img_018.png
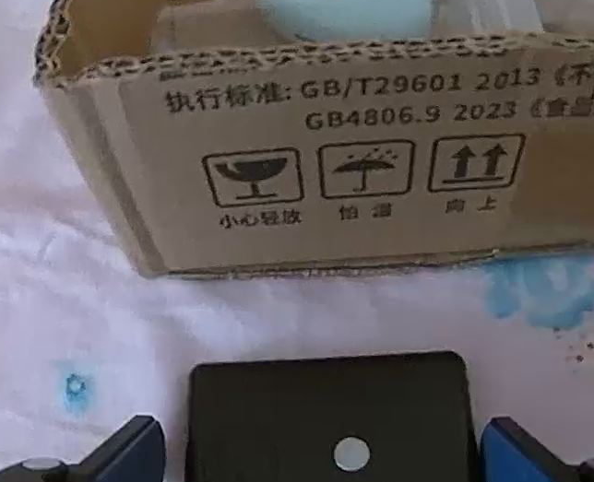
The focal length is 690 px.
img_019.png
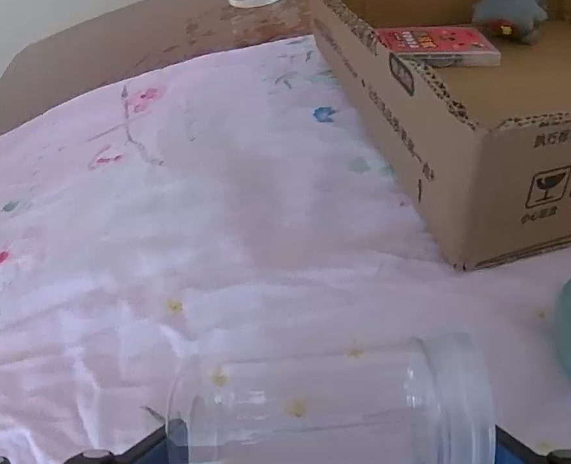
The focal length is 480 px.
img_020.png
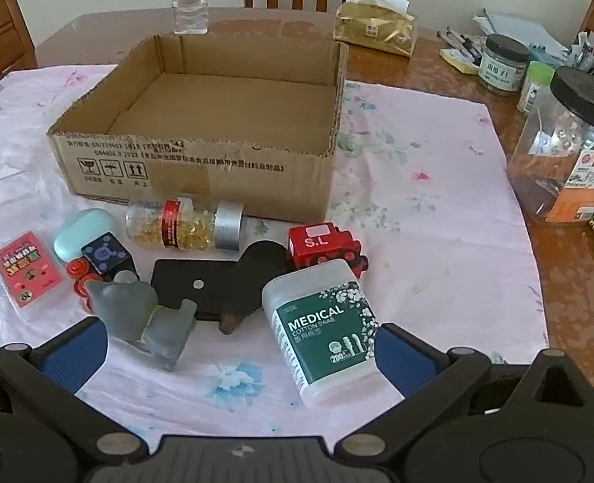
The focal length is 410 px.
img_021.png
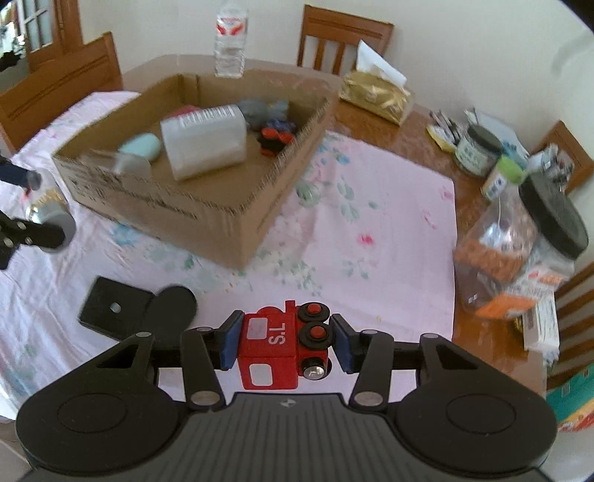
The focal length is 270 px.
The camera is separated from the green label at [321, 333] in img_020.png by 25 cm.
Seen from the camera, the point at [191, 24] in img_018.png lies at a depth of 15 cm.
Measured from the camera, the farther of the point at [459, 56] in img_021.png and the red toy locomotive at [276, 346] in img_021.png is the point at [459, 56] in img_021.png.
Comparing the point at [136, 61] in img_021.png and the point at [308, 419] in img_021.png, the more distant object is the point at [136, 61] in img_021.png.
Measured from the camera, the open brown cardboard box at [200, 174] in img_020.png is 32 cm away.
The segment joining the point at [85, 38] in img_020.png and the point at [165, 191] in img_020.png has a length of 54 cm.
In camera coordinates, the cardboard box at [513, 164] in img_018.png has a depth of 14 cm.
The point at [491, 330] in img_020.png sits 30 cm from the camera.
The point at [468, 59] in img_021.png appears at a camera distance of 77 cm.
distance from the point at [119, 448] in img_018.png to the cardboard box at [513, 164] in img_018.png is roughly 10 cm
